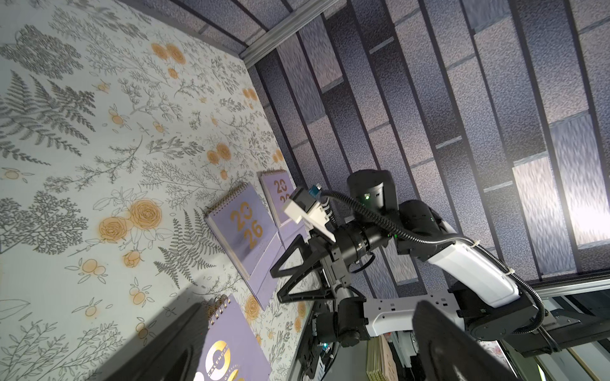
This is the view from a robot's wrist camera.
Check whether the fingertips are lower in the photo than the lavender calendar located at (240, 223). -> Yes.
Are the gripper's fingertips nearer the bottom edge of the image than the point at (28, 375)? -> No.
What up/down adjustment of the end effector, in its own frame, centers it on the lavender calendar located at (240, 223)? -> 16.3 cm down.
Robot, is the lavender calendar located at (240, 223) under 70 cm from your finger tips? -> Yes.
